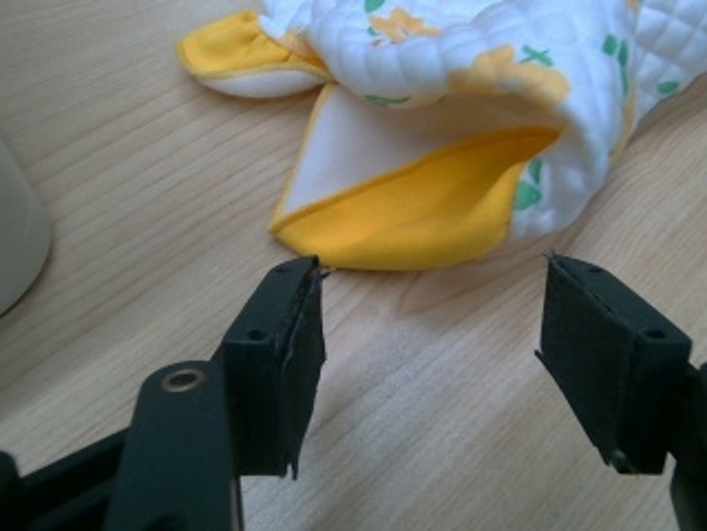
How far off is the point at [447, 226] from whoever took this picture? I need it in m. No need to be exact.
0.13 metres.

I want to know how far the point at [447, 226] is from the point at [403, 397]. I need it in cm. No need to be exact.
5 centimetres.

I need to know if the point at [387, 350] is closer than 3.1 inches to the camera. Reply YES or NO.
NO.

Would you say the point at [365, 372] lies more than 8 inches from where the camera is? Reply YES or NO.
NO.

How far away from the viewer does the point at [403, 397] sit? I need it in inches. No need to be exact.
5 inches.

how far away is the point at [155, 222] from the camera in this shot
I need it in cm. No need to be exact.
16 centimetres.

